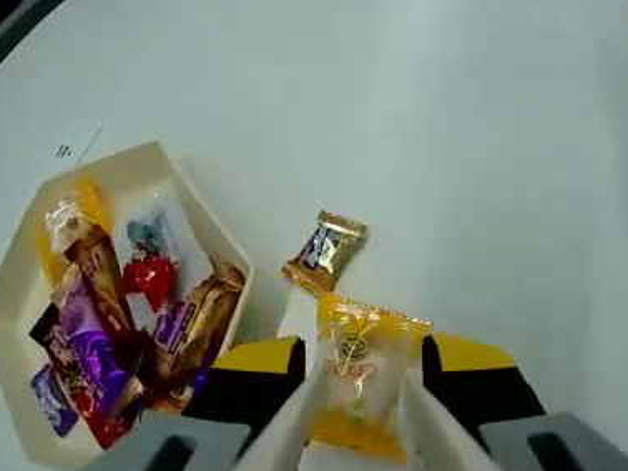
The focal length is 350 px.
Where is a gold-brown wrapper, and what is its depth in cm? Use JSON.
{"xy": [338, 238], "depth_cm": 18.0}
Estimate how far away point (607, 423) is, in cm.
11.6
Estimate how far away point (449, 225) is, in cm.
18.8
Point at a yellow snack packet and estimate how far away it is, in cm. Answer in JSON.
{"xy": [371, 343], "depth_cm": 14.2}
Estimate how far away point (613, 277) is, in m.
0.16
